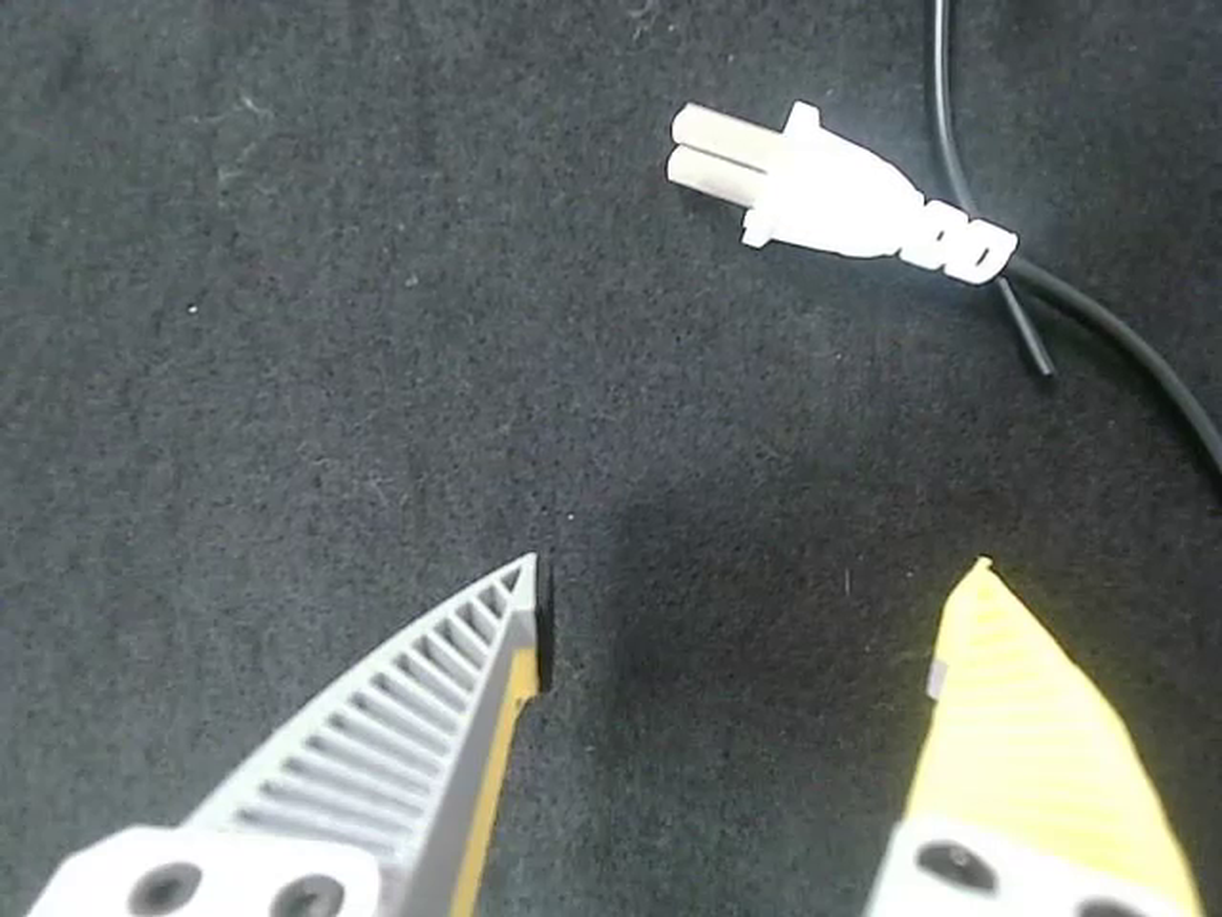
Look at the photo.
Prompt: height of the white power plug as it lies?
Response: 0.020 m.

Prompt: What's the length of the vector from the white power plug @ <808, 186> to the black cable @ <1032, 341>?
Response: 0.045 m.

